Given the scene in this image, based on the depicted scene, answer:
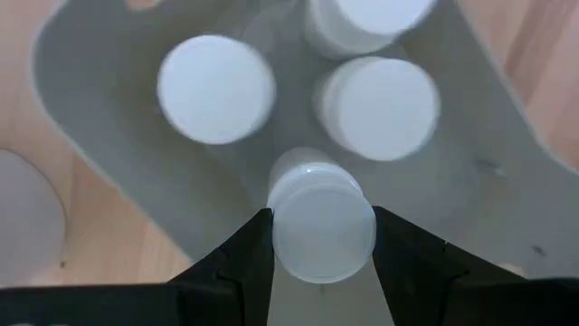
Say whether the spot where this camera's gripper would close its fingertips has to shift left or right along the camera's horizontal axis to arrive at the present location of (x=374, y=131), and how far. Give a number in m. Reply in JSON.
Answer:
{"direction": "right", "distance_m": 0.022}

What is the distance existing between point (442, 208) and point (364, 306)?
8.4cm

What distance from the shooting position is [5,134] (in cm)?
17.9

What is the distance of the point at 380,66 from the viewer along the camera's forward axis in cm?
10.9

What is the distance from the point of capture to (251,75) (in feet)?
0.35

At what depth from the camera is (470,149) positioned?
18.7 cm

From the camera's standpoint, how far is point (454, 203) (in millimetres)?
196

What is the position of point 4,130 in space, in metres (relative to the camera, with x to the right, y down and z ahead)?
(-0.177, -0.022, 0.179)

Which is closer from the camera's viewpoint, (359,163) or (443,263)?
(443,263)

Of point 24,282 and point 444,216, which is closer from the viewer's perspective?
point 24,282

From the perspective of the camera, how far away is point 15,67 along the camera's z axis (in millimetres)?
171

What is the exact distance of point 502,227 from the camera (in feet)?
0.63

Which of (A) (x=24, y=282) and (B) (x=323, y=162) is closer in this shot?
(B) (x=323, y=162)

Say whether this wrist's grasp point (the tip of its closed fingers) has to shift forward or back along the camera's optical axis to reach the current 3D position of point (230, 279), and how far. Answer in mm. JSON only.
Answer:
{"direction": "back", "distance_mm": 51}

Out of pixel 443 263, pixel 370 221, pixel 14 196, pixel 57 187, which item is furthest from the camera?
pixel 57 187

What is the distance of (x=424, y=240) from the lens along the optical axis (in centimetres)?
7.5

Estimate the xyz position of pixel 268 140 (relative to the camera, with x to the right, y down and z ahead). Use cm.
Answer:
(-1.5, -1.6, 18.1)

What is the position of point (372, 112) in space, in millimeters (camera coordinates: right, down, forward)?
(31, -20, 112)

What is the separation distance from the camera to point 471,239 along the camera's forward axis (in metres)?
0.19

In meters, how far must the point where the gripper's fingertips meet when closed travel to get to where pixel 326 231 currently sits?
0.009

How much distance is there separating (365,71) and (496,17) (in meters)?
0.13

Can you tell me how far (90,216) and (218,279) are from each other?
0.598 ft

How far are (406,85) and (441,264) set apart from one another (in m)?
0.07

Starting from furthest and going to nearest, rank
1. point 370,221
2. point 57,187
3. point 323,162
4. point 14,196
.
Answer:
1. point 57,187
2. point 14,196
3. point 323,162
4. point 370,221

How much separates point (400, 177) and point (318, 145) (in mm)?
59

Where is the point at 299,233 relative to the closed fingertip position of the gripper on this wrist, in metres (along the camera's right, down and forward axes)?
(-0.007, 0.004, -0.009)

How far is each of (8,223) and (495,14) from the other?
291mm
